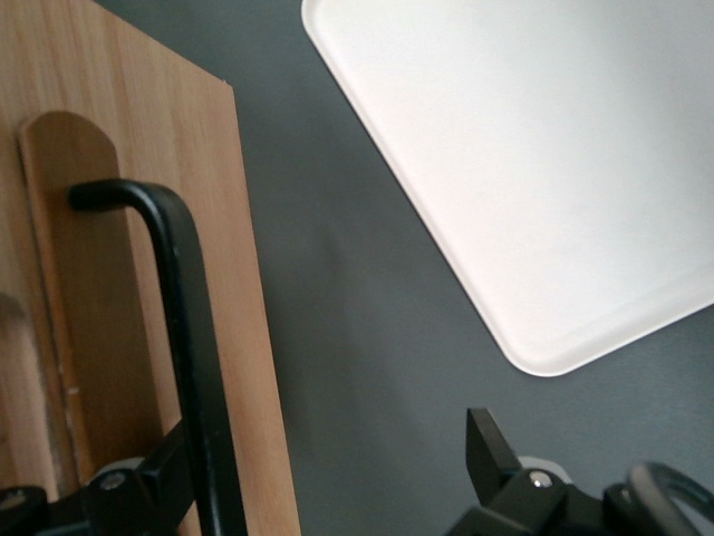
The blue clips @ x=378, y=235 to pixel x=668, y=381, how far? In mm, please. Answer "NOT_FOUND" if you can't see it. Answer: NOT_FOUND
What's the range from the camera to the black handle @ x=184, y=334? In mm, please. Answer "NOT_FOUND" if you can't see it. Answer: 105 mm.
